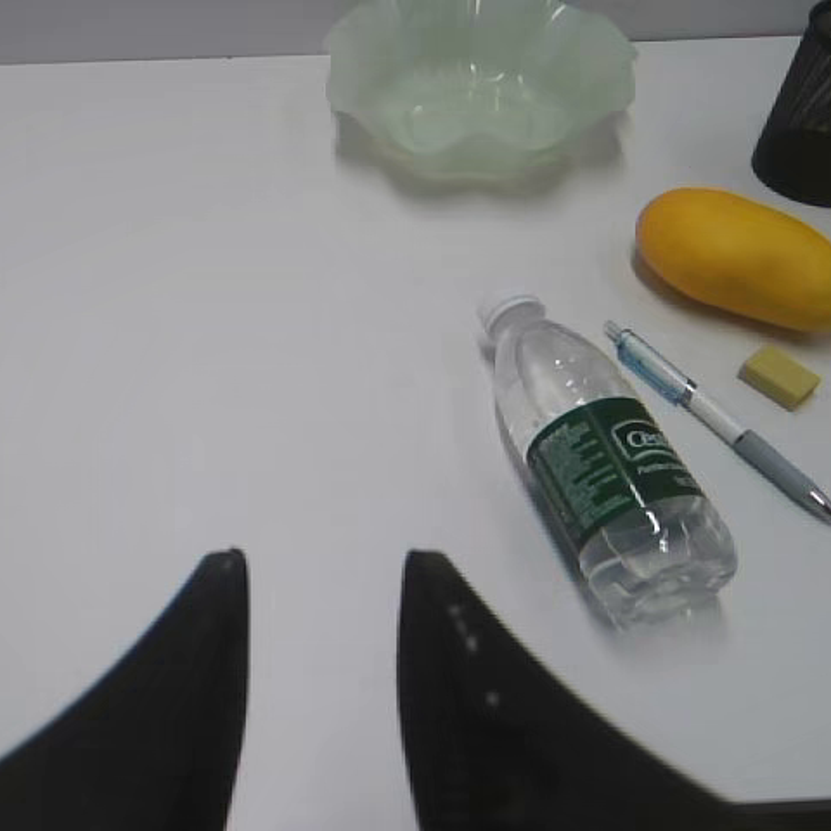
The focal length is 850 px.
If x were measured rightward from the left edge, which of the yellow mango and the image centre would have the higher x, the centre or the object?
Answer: The object
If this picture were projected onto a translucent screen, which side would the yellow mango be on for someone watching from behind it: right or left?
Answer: Left
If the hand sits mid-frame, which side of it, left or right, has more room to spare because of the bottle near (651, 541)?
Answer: Left
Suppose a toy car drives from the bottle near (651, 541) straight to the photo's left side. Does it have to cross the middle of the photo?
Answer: Yes
